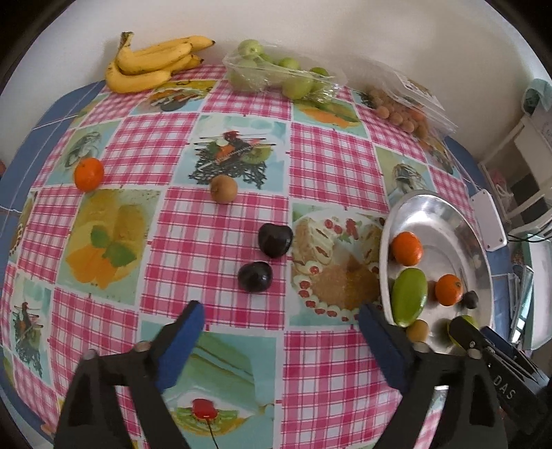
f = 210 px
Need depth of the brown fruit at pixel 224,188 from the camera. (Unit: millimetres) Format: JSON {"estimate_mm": 168}
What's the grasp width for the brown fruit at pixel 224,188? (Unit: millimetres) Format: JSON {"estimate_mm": 25}
